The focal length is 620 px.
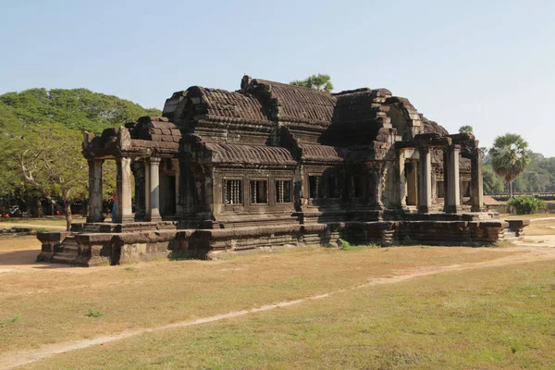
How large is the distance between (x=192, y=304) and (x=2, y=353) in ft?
12.4

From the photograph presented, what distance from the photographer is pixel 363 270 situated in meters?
15.8

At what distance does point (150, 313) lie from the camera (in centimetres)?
1052

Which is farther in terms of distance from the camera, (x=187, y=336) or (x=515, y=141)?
(x=515, y=141)

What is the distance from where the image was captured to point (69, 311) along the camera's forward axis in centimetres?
1071

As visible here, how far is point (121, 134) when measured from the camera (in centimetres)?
1816

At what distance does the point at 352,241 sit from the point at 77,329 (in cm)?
1509

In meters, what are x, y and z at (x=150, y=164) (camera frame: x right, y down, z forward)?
(-4.01, -0.66, 19.44)

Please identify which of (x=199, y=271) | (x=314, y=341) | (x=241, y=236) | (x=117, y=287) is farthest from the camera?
(x=241, y=236)

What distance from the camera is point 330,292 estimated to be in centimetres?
1246

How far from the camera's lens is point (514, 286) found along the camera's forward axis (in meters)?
12.1

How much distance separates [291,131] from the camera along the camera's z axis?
23656 millimetres

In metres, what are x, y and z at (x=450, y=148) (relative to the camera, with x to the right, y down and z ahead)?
(6.52, -1.38, 23.27)

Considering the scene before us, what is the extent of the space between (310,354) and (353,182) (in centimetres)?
1733

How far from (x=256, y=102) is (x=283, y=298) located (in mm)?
12674

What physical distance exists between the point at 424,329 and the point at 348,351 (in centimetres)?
157

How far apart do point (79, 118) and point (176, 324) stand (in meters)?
43.4

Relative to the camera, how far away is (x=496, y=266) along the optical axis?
621 inches

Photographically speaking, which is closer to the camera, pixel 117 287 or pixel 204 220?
pixel 117 287

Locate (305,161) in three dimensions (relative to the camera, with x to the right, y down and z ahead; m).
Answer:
(1.04, -0.87, 22.59)

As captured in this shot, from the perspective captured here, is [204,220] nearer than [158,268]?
No

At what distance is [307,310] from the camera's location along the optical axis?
408 inches

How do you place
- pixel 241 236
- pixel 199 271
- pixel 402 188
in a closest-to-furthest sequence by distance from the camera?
pixel 199 271 → pixel 241 236 → pixel 402 188
